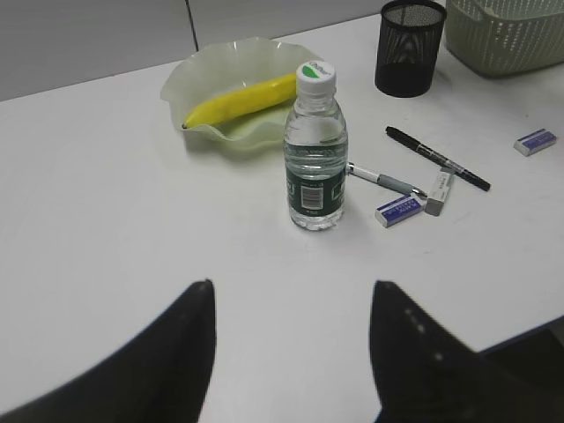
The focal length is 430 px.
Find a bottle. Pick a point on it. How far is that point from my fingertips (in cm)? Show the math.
Where the fingertips would meet: pixel (292, 323), depth ≈ 12.0 cm
Bottle: pixel (315, 138), depth ≈ 36.3 cm
Ahead = object depth - fingertip depth = 36.3 - 12.0 = 24.3 cm
Right of the fingertips ≈ 2.6 cm
Down from the fingertips ≈ -8.3 cm
Straight-line distance = sqrt(ahead^2 + right^2 + down^2) = sqrt(24.3^2 + 2.6^2 + (-8.3)^2) = 25.8 cm
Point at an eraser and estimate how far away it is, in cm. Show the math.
Location: (390, 213)
Opposite edges: (378, 219), (419, 200)
Size in pixels = sqrt((419 - 378)^2 + (219 - 200)^2) = 45 px
True size ≈ 4.9 cm
Distance = focal length * true size / size in pixels = 430 * 4.9 / 45 = 46.8 cm
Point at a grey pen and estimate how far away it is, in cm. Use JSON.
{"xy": [384, 181], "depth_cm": 47.9}
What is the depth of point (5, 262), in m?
0.443
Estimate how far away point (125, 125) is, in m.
0.587
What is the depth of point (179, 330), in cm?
8.9
